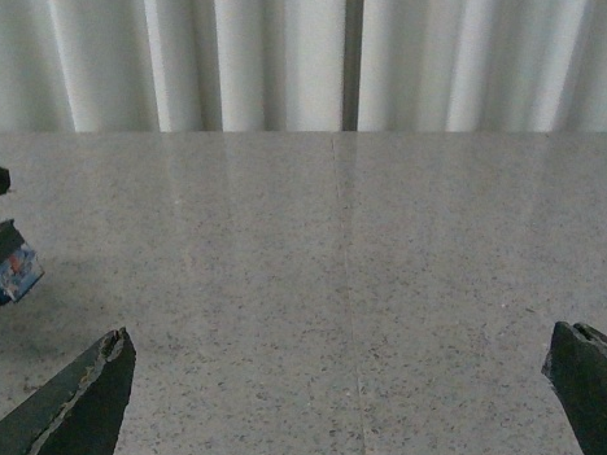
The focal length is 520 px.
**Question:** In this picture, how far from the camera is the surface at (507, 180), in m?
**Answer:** 0.539 m or so.

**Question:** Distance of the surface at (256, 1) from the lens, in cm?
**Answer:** Close to 60.9 cm.

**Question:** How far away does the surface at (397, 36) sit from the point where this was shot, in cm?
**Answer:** I'd say 62.3 cm.

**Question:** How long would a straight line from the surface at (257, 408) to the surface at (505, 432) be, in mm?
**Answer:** My estimate is 130 mm.

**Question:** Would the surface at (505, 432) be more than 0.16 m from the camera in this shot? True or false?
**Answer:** true

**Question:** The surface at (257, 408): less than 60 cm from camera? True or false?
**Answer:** true

